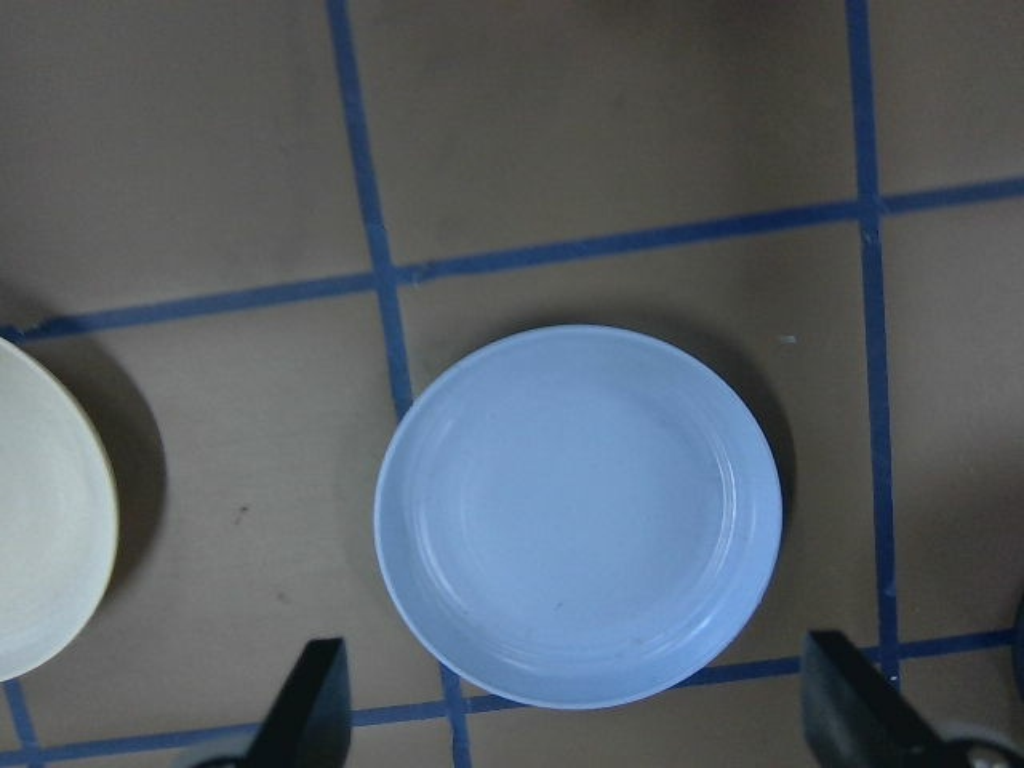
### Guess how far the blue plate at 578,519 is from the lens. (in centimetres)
Estimated at 39.0 cm.

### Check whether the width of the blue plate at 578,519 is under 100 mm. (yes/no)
no

